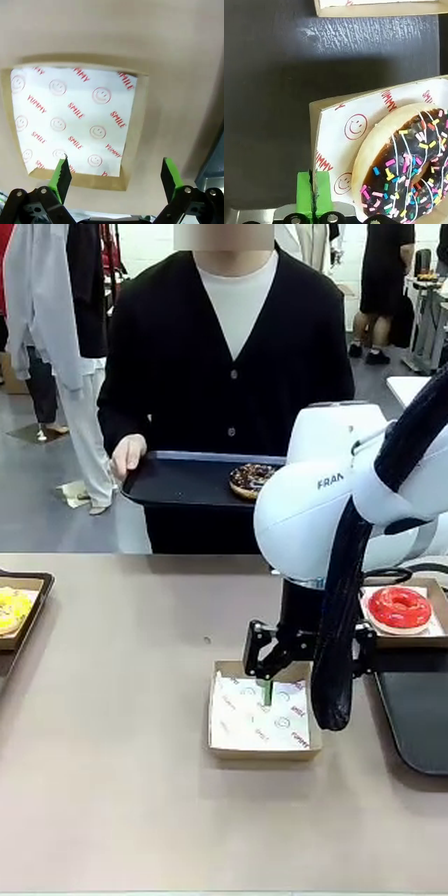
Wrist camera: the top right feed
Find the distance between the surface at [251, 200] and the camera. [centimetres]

28.5 cm

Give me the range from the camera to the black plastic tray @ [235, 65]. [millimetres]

238 mm

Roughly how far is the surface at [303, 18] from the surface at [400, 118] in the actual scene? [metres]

0.136 m

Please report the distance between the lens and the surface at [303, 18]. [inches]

9.2 in

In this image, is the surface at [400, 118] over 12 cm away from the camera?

yes

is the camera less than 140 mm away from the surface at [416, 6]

no

